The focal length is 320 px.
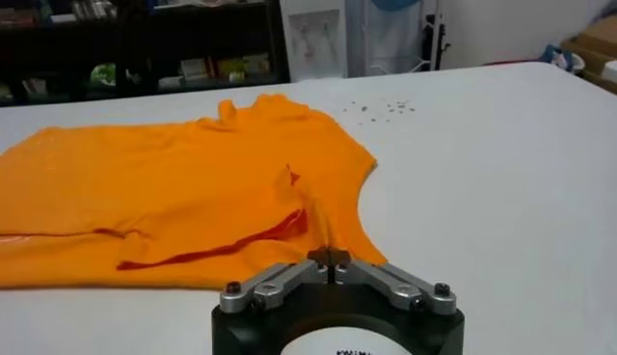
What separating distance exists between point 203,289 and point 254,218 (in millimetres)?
76

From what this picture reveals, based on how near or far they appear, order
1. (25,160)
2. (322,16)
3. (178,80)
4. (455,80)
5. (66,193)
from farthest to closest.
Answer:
(178,80) → (322,16) → (455,80) → (25,160) → (66,193)

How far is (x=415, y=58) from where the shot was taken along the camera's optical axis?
1.89 m

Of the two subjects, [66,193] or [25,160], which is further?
[25,160]

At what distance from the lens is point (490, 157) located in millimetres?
345

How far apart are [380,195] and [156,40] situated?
199.2cm

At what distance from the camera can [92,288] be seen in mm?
255

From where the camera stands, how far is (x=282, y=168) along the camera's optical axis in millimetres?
359

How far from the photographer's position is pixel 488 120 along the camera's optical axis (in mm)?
413

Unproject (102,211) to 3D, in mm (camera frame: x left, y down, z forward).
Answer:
(220, 32, 331)

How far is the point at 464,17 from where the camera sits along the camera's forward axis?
1.79 metres

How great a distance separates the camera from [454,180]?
1.046 feet

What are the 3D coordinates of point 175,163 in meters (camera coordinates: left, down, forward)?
(0.172, -0.023, 0.402)

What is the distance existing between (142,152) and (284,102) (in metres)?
0.22

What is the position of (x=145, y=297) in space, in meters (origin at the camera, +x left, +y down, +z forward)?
(0.129, 0.090, 0.243)

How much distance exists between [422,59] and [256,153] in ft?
5.44

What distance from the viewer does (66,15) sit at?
1.66 metres

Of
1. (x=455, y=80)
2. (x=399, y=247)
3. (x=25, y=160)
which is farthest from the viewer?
(x=455, y=80)

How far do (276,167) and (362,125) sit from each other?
144 mm

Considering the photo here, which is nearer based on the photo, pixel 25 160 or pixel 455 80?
pixel 25 160

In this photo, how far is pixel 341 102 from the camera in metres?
0.51

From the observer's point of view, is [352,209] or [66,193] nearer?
[352,209]

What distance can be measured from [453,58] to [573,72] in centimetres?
59.8
